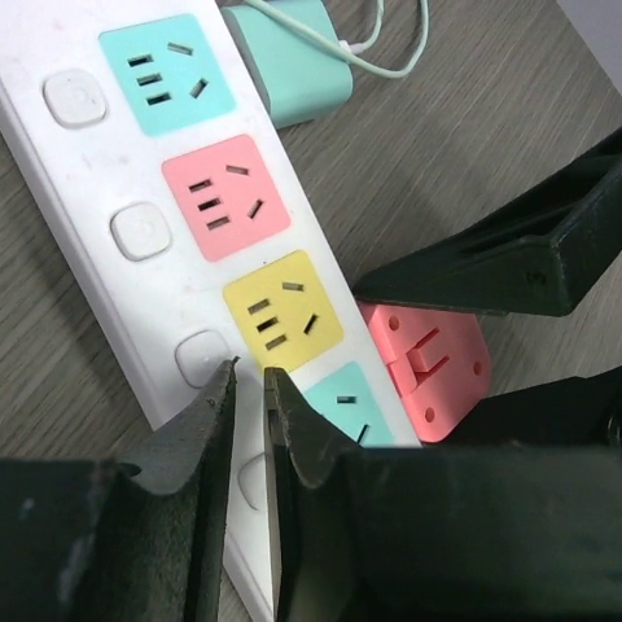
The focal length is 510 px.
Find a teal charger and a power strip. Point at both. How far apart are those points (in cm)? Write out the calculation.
Teal charger: at (302, 83), depth ~ 18.1 cm
Power strip: at (126, 106), depth ~ 14.9 cm
Offset in the image plane ~ 5.9 cm
Depth offset = 18.1 - 14.9 = 3.2 cm
Distance = sqrt(offset in the image plane**2 + depth offset**2) = sqrt(5.9**2 + 3.2**2) = 6.7 cm
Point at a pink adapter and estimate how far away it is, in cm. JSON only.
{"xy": [434, 350], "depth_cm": 19.9}
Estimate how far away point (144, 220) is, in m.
0.147
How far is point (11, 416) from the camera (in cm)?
15.4
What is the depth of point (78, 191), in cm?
14.1
